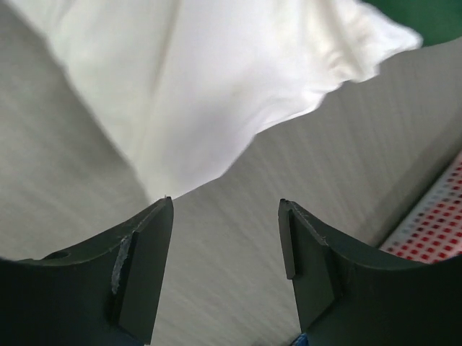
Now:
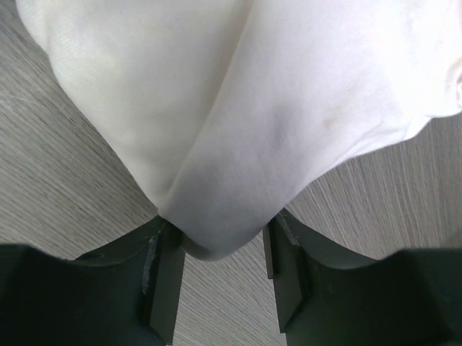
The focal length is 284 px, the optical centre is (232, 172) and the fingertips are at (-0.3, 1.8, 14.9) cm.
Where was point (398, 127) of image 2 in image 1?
[288, 98]
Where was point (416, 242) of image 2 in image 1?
[352, 205]
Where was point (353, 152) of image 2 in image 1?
[262, 116]
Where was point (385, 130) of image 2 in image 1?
[278, 100]
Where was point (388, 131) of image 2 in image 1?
[281, 100]
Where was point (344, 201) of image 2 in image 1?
[281, 167]
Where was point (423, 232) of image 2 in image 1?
[356, 196]
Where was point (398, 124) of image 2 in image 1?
[287, 95]
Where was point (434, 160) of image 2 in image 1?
[349, 133]
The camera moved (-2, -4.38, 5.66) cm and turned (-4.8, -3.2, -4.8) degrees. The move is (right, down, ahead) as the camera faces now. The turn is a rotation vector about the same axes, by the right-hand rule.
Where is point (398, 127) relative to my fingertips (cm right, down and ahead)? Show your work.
Same point in image 1: (288, 98)
Lens distortion: small
Without the rotation = (288, 98) rotated by (4.8, 3.2, 4.8) degrees = (314, 77)
Disparity in x = 314 − 398 = -84 px
Pixels from centre = 314 − 232 = 82 px
Depth = (focal length × move right − pixels from centre × move ahead) ÷ disparity = (284 × (-2) − 82 × 5.66) ÷ (-84) = (-568 − 464.12) ÷ (-84) = -1032.12 ÷ (-84) = 12.3 cm
Right of the camera = (x − centre x) × depth ÷ focal length = (398 − 232) × 12.3 ÷ 284 = 7.2 cm
Down from the camera = (y − centre y) × depth ÷ focal length = (127 − 172) × 12.3 ÷ 284 = -1.9 cm
From the fingertips = (right, down, depth) − fingertips = (7.2, -1.9, 12.3) − (-0.3, 1.8, 14.9) = (7.5, -3.7, -2.6) cm
Between the fingers? no
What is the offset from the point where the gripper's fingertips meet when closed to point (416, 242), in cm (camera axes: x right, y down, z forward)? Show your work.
Same point in image 1: (352, 205)
Lens distortion: small
Without the rotation = (352, 205) rotated by (4.8, 3.2, 4.8) degrees = (368, 192)
Disparity in y = 192 − 242 = -50 px
Pixels from centre = 192 − 172 = 20 px
Depth = (focal length × move down − pixels from centre × move ahead) ÷ disparity = (284 × (-4.38) − 20 × 5.66) ÷ (-50) = (-1243.92 − 113.2) ÷ (-50) = -1357.12 ÷ (-50) = 27.1 cm
Right of the camera ≈ 17.9 cm
Down from the camera ≈ 6.8 cm
From the fingertips = (right, down, depth) − fingertips = (17.9, 6.8, 27.1) − (-0.3, 1.8, 14.9) = (18.2, 5.0, 12.2) cm
Between the fingers? no
